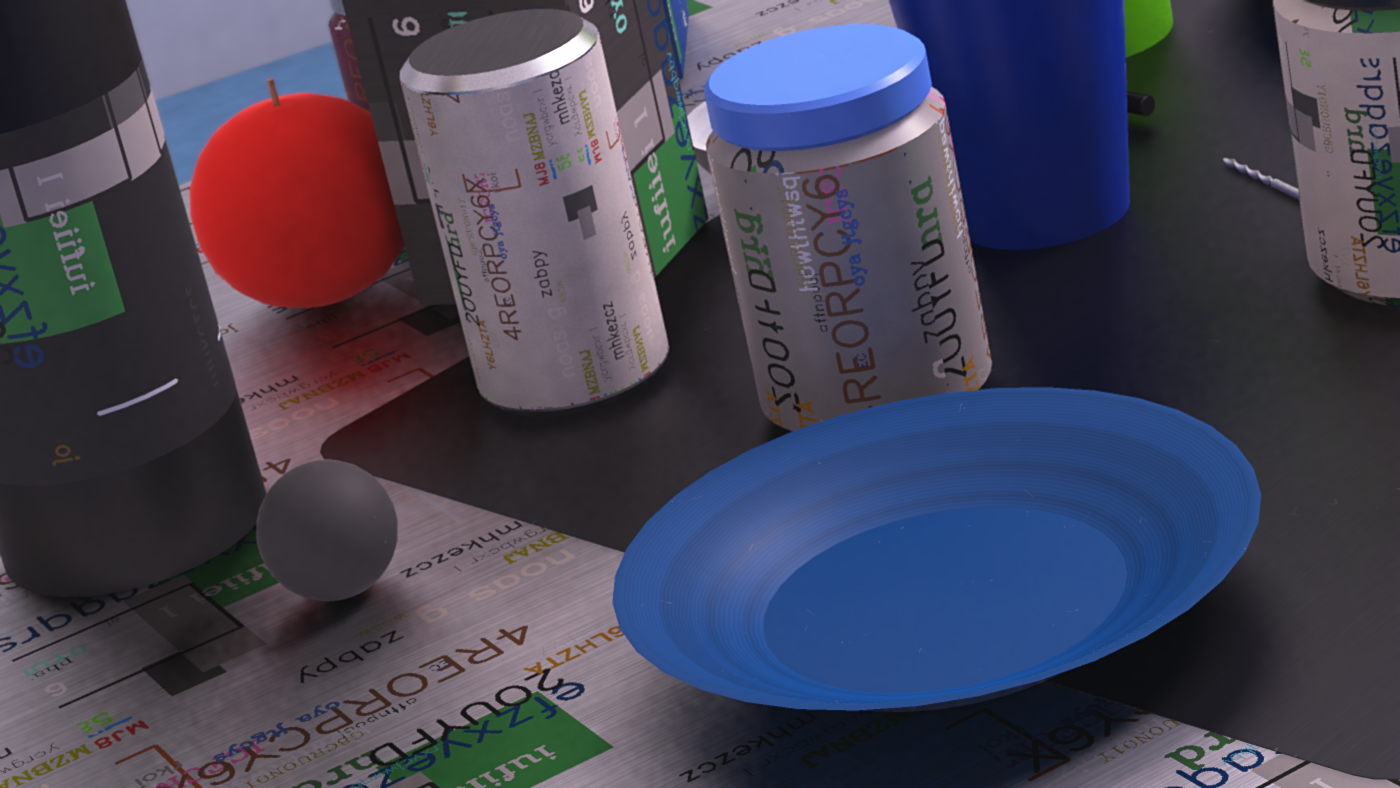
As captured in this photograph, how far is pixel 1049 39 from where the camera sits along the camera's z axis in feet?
3.642

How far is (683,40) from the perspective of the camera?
1412mm

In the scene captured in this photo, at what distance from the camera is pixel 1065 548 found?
0.944 metres

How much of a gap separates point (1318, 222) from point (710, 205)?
0.273 m

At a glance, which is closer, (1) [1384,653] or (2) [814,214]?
(1) [1384,653]

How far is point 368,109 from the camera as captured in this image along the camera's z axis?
1.258m

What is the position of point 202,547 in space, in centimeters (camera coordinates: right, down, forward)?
(-15.8, 4.9, 105.7)

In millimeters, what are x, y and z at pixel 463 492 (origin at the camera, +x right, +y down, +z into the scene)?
(-76, 32, 1066)

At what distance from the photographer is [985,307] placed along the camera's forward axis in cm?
111.5

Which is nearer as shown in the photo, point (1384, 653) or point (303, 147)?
point (1384, 653)

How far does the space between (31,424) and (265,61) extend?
12.109 ft

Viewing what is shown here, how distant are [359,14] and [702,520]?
11.20 inches

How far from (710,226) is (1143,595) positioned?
0.365m

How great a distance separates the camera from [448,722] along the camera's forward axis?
933 mm

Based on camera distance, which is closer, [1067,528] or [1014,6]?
[1067,528]

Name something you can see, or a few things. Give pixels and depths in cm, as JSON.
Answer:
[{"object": "jar", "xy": [844, 223], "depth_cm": 100.2}]

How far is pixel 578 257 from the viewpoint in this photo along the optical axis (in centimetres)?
107.9

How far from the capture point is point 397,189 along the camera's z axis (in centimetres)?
119.6
